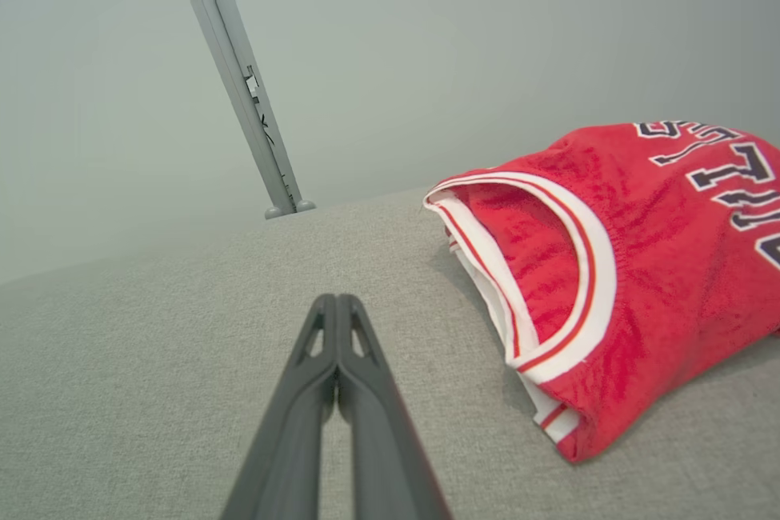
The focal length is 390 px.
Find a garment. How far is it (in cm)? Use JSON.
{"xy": [654, 241], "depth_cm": 20.9}
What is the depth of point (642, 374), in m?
0.188
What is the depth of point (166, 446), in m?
0.252
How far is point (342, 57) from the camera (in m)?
0.636
